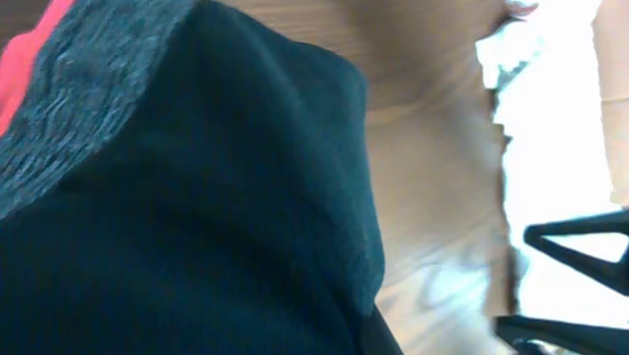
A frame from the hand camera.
[request] How far is the point at (586, 117) beyond the point at (492, 307) as seen from the camera?
[reply] about 90 millimeters
